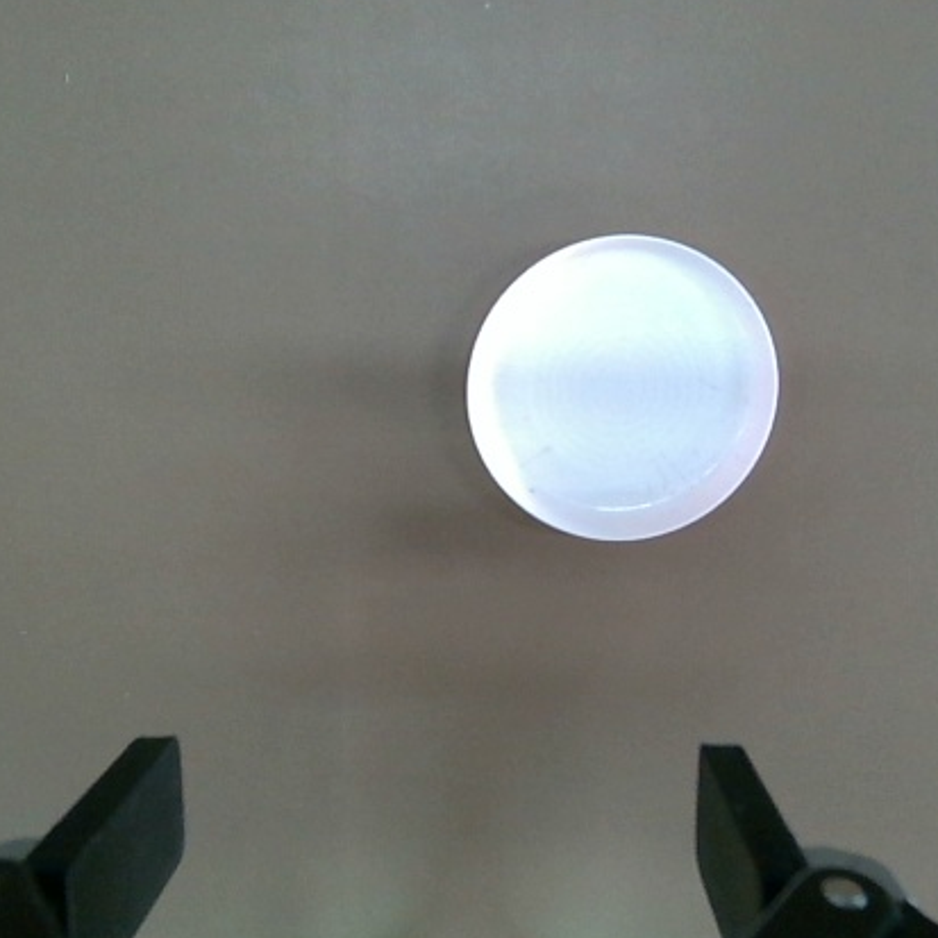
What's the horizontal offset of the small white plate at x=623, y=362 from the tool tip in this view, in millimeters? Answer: 86 mm right
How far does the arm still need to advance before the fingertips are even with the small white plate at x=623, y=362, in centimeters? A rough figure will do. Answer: 38 cm
